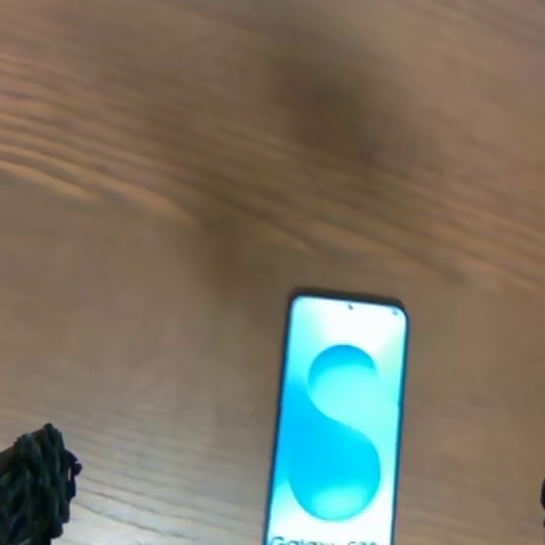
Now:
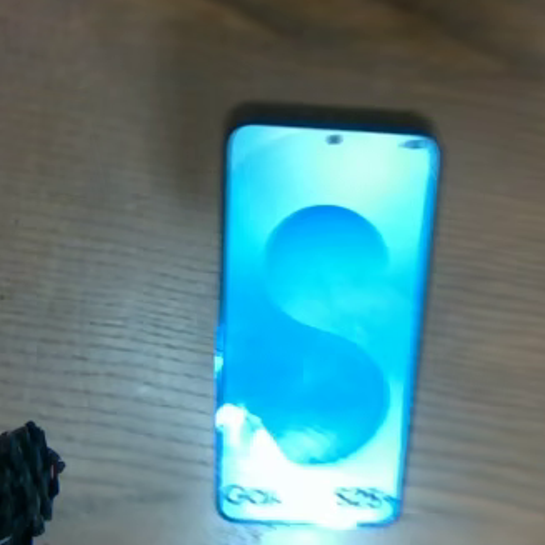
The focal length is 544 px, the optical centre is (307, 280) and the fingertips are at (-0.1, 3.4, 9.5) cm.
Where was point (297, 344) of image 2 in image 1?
[326, 432]
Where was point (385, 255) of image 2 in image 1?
[378, 377]
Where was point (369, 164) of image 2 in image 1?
[369, 322]
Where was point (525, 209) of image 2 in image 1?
[457, 354]
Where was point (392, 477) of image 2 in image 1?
[386, 533]
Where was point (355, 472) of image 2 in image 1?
[361, 528]
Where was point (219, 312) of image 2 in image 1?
[277, 408]
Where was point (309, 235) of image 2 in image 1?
[335, 363]
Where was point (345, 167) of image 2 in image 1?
[356, 323]
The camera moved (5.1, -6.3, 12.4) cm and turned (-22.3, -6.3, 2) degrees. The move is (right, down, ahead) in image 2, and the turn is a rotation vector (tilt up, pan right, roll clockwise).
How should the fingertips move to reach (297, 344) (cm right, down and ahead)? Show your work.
Match in image 1: (326, 432)
Lens distortion: small
Corrected for the turn = (326, 432) rotated by (22.3, 6.3, -2) degrees = (387, 215)
Disparity in y = 215 − 344 = -129 px
Pixels from centre = 215 − 280 = -65 px
Depth = (focal length × move down − pixels from centre × move ahead) / disparity = (544 × (-6.3) − (-65) × 12.4) / (-129) = (-3427.2 − (-806)) / (-129) = -2621.2 / (-129) = 20.3 cm
Right of the camera = (x − centre x) × depth / focal length = (297 − 307) × 20.3 / 544 = -0.4 cm
Down from the camera = (y − centre y) × depth / focal length = (344 − 280) × 20.3 / 544 = 2.4 cm
Offset = (right, down, depth) − fingertips = (-0.4, 2.4, 20.3) − (-0.1, 3.4, 9.5) = (-0.3, -1.0, 10.8) cm
Would closing now pinch that exact spot? no
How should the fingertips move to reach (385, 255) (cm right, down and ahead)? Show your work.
Match in image 1: (378, 377)
Lens distortion: small
Corrected for the turn = (378, 377) rotated by (22.3, 6.3, -2) degrees = (441, 158)
Disparity in y = 158 − 255 = -97 px
Pixels from centre = 158 − 280 = -122 px
Depth = (focal length × move down − pixels from centre × move ahead) / disparity = (544 × (-6.3) − (-122) × 12.4) / (-97) = (-3427.2 − (-1512.8)) / (-97) = -1914.4 / (-97) = 19.7 cm
Right of the camera = (x − centre x) × depth / focal length = (385 − 307) × 19.7 / 544 = 2.8 cm
Down from the camera = (y − centre y) × depth / focal length = (255 − 280) × 19.7 / 544 = -0.9 cm
Offset = (right, down, depth) − fingertips = (2.8, -0.9, 19.7) − (-0.1, 3.4, 9.5) = (2.9, -4.3, 10.2) cm
Would closing now pinch that exact spot? no
